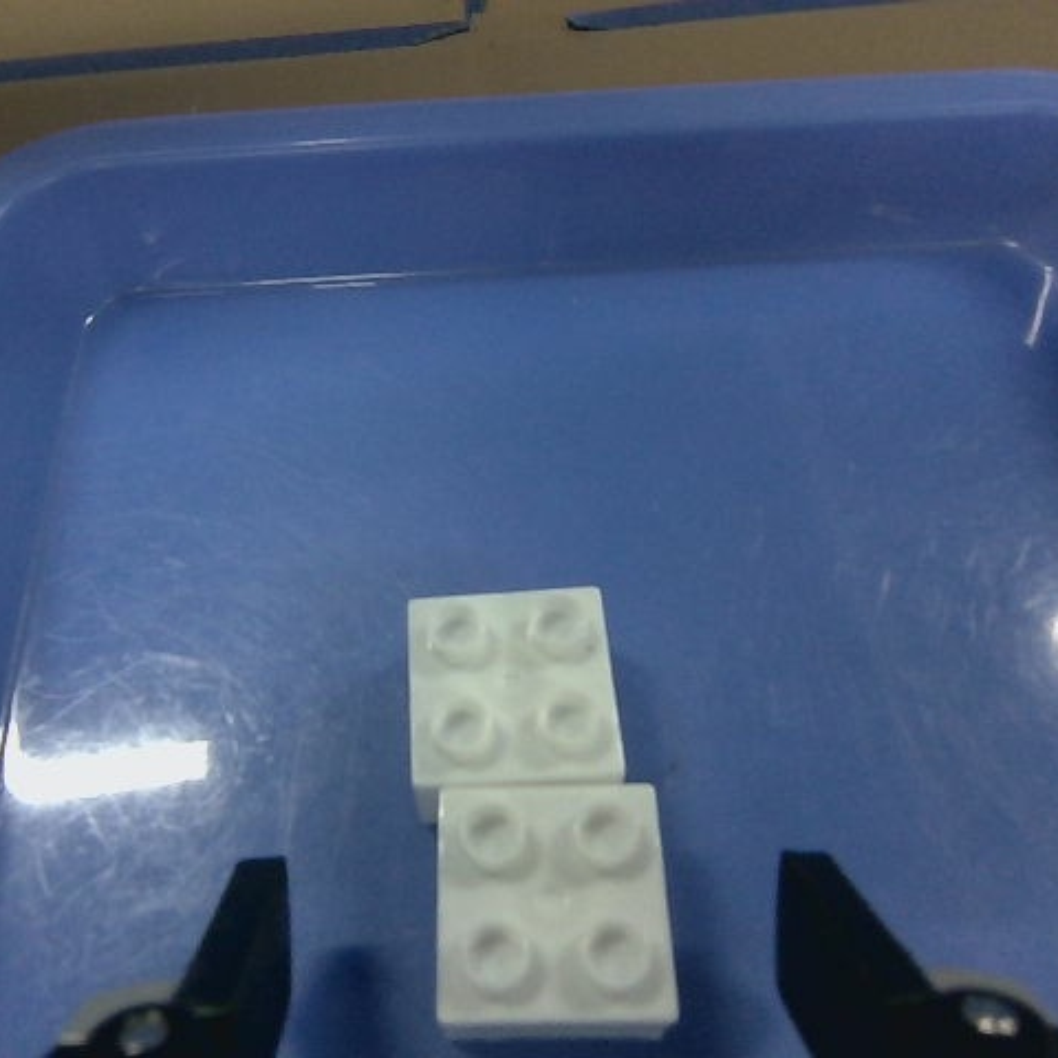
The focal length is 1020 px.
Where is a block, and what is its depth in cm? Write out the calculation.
Pixel: (554, 948)
Opposite edges: (439, 911), (666, 911)
Apparent size = 666 - 439 = 227 px
Physical size ≈ 3.2 cm
Distance from the camera = focal length · physical size / apparent size = 1020 · 3.2 / 227 = 14.4 cm
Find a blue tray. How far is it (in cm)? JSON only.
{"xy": [781, 364], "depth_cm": 21.9}
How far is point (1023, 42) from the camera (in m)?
0.28
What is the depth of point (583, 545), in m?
0.20
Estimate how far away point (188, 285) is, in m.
0.24
